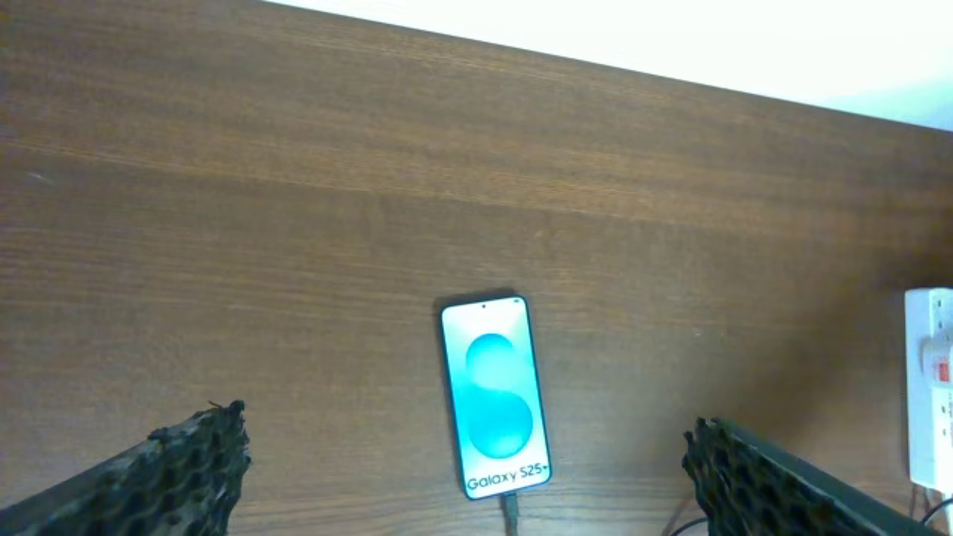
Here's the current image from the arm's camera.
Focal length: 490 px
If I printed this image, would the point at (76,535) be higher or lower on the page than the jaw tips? Lower.
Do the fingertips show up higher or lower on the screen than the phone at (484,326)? Lower.
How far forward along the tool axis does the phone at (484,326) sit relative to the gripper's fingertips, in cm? 26.5 centimetres forward.
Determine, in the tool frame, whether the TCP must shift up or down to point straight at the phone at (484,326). Down.
